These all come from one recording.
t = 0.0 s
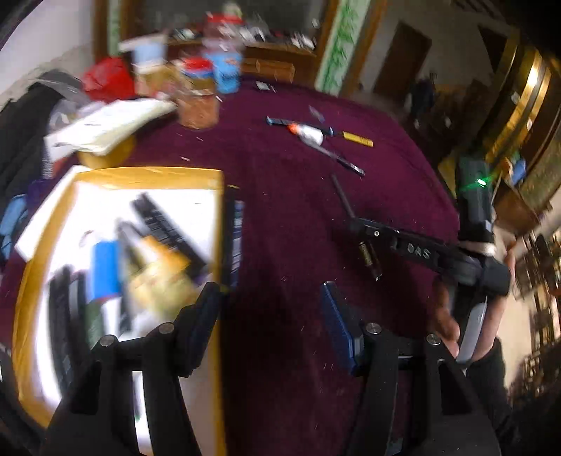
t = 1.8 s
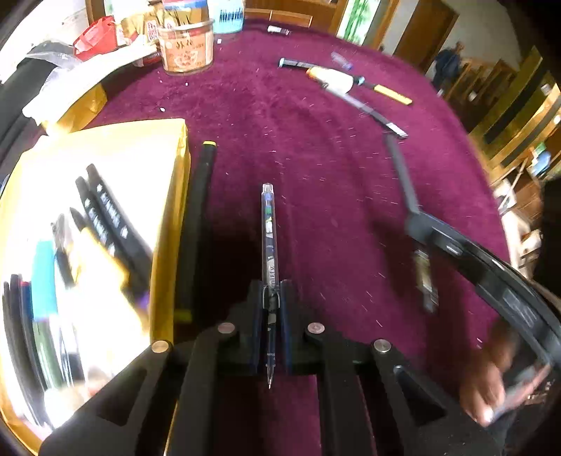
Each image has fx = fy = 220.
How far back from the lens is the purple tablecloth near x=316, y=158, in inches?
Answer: 7.6
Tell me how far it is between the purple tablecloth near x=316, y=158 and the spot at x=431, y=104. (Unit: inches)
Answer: 17.7
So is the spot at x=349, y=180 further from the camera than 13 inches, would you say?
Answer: No.
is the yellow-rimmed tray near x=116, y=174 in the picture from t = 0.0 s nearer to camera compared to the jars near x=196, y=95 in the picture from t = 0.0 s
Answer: Yes.
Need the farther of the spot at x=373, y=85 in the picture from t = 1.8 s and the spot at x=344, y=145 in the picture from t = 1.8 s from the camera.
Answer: spot at x=373, y=85 in the picture from t = 1.8 s
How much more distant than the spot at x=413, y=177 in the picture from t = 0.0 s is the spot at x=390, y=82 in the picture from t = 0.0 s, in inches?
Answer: 108.7
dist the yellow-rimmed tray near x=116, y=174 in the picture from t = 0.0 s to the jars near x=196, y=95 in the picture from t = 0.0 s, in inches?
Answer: 7.8
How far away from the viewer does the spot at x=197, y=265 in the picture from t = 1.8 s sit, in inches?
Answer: 5.2
